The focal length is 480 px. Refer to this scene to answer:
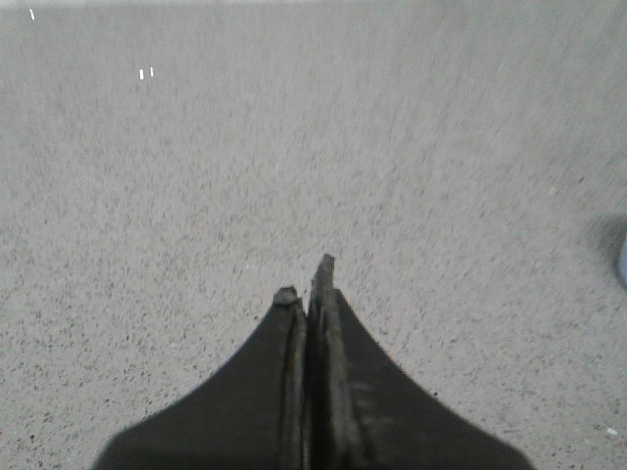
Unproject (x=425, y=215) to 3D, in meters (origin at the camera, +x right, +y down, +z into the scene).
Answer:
(0.095, 0.002, 0.410)

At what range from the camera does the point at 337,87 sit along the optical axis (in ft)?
1.790

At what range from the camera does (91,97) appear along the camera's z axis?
525mm

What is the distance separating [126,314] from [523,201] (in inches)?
13.24

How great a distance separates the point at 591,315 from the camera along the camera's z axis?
1.130 feet

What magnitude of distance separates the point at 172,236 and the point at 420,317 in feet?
0.670

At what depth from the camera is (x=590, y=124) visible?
502 mm

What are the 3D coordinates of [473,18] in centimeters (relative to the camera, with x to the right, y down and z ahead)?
(22.0, -26.9, 66.7)

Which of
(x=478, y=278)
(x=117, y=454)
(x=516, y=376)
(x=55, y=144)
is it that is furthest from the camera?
(x=55, y=144)

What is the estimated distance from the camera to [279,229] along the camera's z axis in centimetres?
39.7

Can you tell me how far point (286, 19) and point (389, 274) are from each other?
437mm

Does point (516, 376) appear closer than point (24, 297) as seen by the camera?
Yes

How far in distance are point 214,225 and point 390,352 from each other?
17.6 centimetres

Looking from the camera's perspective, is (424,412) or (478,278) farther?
(478,278)

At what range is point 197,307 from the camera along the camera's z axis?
1.132ft

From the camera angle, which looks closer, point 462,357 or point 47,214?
point 462,357

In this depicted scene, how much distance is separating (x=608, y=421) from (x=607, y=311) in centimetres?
8.4

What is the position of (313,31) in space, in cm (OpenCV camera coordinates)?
(0.0, -23.9, 63.6)

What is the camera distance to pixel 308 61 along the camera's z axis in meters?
0.585

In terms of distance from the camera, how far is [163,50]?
0.597m

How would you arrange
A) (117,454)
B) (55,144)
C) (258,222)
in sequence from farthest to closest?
1. (55,144)
2. (258,222)
3. (117,454)

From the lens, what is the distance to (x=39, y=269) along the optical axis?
36.6 cm

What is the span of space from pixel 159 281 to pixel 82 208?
0.363 feet
